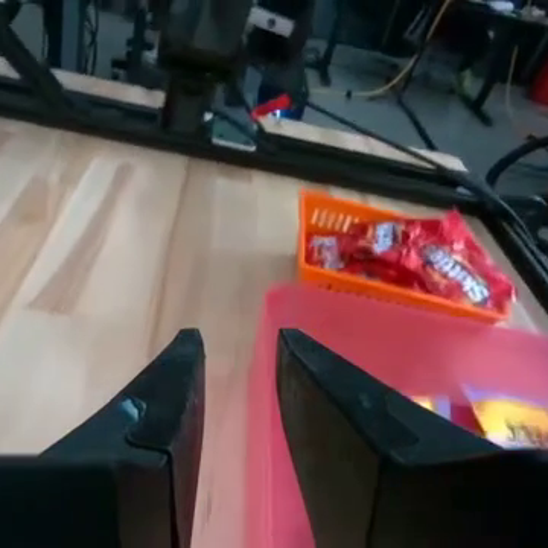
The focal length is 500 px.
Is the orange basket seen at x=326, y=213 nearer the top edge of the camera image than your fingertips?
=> yes
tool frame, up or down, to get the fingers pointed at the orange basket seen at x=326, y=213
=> down
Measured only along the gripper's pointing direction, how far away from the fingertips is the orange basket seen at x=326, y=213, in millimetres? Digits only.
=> 312
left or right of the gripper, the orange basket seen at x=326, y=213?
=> right
